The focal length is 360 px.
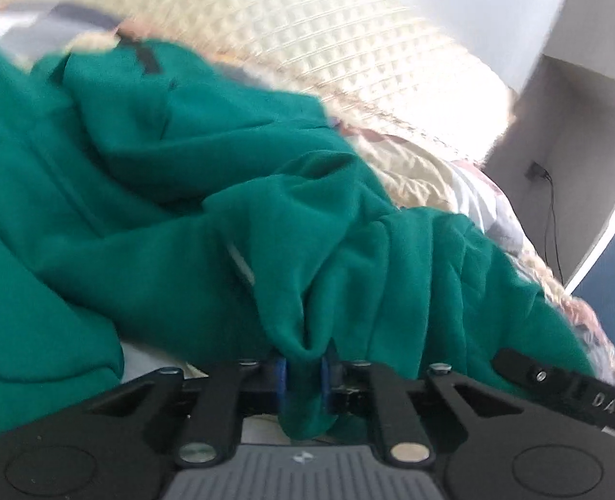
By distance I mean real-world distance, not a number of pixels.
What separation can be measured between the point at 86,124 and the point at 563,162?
178.7 cm

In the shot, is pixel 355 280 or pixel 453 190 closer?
pixel 355 280

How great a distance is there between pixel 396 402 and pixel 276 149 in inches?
7.02

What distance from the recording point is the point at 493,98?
3.740 feet

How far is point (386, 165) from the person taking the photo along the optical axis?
675mm

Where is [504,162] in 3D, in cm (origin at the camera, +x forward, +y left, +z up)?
(136.1, -83.7, 38.1)

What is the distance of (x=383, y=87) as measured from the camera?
0.998m

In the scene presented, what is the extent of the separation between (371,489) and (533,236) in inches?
68.96

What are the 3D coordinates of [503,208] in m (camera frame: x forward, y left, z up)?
(0.807, -0.485, 0.108)

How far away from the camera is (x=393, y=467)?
0.055 meters

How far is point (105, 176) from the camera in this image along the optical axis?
0.648ft

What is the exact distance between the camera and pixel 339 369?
10.6cm

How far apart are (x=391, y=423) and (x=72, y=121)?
250 mm

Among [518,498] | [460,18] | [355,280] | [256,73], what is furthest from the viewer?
[460,18]

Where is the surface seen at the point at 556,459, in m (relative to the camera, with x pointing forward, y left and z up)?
(0.047, -0.047, -0.038)

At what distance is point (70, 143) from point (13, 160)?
0.041 meters

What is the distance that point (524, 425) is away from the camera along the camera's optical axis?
60 mm

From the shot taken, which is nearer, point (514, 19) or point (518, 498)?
point (518, 498)

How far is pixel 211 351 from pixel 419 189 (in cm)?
57.9

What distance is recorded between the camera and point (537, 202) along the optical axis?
4.764ft

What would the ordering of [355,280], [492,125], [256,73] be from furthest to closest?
1. [492,125]
2. [256,73]
3. [355,280]

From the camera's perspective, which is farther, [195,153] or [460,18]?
[460,18]

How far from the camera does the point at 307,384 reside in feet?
0.390
